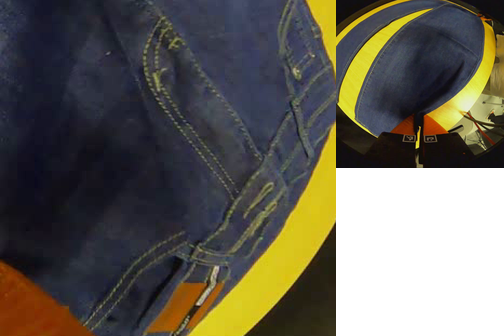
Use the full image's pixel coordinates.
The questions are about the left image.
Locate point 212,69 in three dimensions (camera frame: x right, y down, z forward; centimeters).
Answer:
(2.8, -5.6, 18.4)

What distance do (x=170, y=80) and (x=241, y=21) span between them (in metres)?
0.075

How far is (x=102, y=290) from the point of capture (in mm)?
167

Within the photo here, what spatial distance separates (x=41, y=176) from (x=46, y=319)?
6.6cm

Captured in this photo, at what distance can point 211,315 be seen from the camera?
259 millimetres

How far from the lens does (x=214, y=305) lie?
0.244 meters

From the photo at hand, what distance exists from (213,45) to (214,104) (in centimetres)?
3.5

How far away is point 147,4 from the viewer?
0.151m

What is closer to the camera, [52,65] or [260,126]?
[52,65]

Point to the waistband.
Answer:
(279,155)

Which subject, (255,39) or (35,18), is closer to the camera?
(35,18)

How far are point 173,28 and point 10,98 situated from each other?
93 millimetres

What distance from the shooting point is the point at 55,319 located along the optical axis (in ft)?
0.311

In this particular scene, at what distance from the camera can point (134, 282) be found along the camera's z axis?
180mm

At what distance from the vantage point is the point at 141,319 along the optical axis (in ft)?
0.643

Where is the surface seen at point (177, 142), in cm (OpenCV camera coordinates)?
(0.5, -1.3, 17.5)

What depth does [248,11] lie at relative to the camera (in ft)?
0.653
